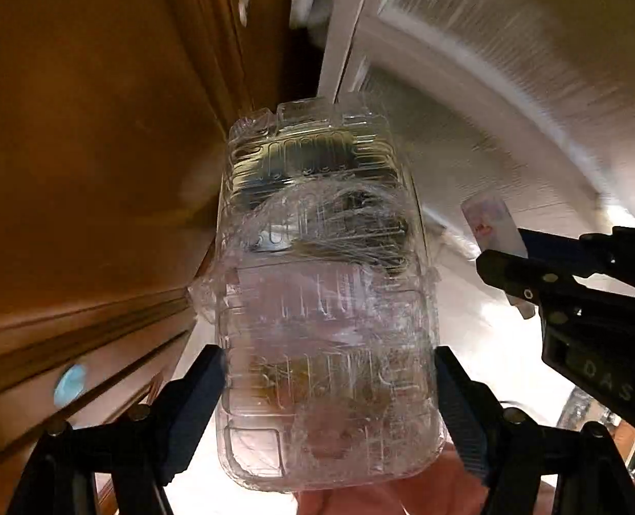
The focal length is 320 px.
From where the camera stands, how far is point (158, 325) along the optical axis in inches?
13.59

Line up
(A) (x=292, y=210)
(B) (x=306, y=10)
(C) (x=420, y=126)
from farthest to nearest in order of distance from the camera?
(C) (x=420, y=126)
(B) (x=306, y=10)
(A) (x=292, y=210)

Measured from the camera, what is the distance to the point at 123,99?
0.125 metres

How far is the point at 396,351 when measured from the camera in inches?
4.02

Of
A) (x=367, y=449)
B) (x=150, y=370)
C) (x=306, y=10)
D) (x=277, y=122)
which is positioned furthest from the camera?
(x=150, y=370)

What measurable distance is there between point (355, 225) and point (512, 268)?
6.6 cm

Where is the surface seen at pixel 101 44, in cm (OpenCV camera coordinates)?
(-9.3, -9.2, 8.7)

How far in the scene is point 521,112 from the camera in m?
0.169

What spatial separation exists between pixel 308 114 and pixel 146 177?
0.408 feet

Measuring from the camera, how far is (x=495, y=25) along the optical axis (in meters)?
0.127

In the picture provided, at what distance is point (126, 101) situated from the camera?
0.418ft

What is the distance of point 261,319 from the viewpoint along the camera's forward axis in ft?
0.350

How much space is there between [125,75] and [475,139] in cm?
26.7

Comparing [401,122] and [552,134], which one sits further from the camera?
[401,122]

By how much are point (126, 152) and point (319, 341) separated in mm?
154

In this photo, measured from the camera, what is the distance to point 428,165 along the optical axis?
0.345 meters

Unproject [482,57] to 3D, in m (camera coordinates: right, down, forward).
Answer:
(0.104, -0.130, 0.151)

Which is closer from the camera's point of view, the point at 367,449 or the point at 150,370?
the point at 367,449

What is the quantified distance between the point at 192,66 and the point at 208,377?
18.0 cm

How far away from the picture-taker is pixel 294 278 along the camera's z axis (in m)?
0.109

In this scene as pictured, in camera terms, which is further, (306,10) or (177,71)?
(306,10)

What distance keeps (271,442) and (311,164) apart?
10.9 cm

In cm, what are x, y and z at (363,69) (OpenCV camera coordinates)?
(3.8, -16.2, 23.4)
